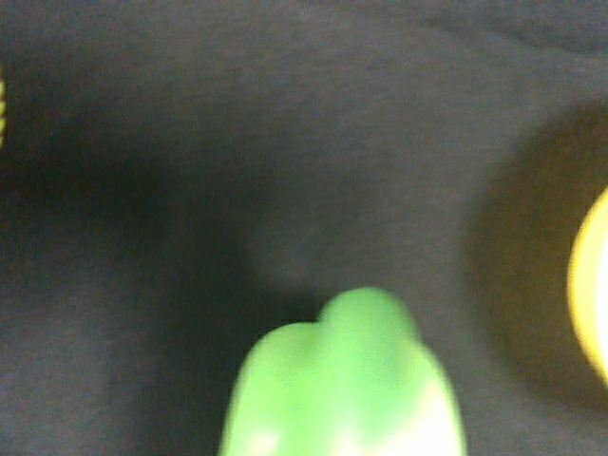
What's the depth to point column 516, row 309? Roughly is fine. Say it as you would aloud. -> Twenty-one centimetres.
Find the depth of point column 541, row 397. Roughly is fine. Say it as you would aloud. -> Twenty-one centimetres.
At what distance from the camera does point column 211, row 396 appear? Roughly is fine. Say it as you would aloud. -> Twenty-two centimetres.
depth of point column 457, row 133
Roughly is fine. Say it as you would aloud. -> Twenty-one centimetres.
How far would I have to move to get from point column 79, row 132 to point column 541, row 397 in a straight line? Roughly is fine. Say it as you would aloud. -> Twenty centimetres.
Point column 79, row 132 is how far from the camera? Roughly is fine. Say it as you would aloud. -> Twenty-two centimetres.
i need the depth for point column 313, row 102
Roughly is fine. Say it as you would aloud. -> Twenty-two centimetres.
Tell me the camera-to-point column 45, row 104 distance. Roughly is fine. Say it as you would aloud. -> Twenty-two centimetres.
